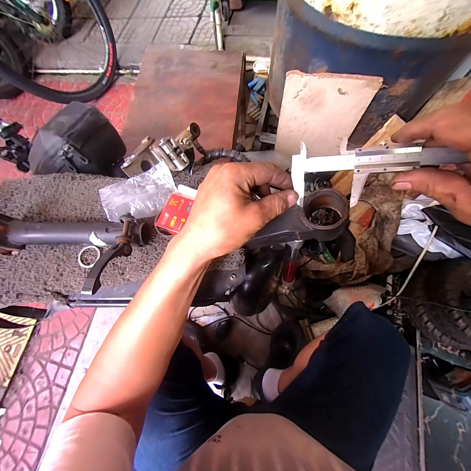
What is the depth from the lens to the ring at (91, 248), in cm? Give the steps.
Edge pixels: (89, 245), (89, 269)
True size across the view ~ 3.8 cm
Apparent size = 269 - 245 = 24 px
Focal length ~ 200 px
Distance from the camera = focal length * true size / apparent size = 200 * 3.8 / 24 = 31.7 cm
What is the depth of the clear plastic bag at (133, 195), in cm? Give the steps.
Edge pixels: (105, 213), (174, 182)
True size across the view ~ 12.2 cm
Apparent size = sqrt((174 - 105)**2 + (213 - 182)**2) = 76 px
Distance from the camera = focal length * true size / apparent size = 200 * 12.2 / 76 = 32.1 cm
